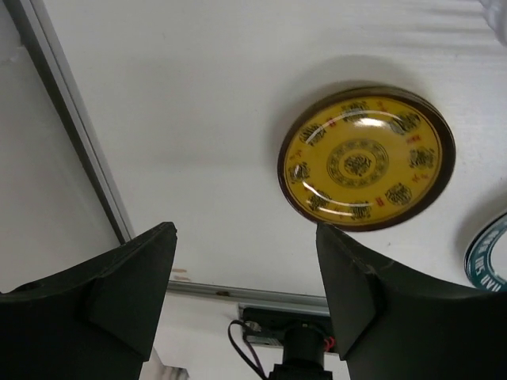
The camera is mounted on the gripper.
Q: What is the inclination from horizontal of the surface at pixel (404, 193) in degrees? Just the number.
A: 14
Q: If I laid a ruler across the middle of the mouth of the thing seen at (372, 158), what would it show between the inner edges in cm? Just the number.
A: 13.7
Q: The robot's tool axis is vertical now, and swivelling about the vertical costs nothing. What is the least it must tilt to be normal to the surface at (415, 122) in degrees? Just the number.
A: 17
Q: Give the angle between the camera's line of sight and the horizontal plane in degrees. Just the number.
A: 52
